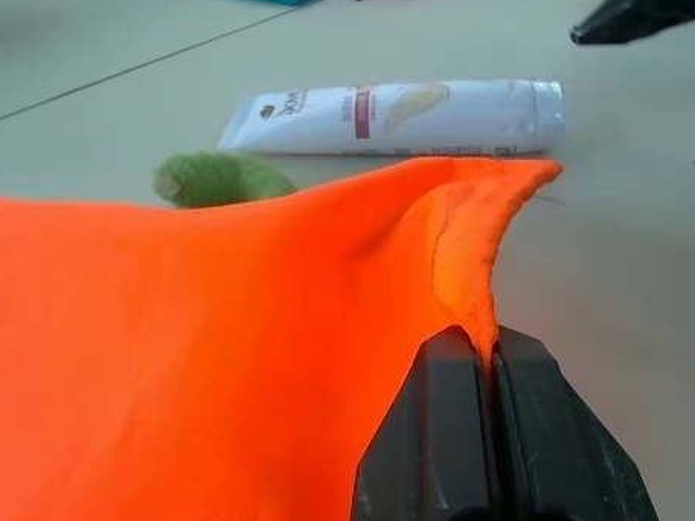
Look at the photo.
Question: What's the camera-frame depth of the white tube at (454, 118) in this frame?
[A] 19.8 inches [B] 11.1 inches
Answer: B

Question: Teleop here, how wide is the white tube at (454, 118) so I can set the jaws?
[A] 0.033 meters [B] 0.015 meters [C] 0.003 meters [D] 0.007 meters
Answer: A

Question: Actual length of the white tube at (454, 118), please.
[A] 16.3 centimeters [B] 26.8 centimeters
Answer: A

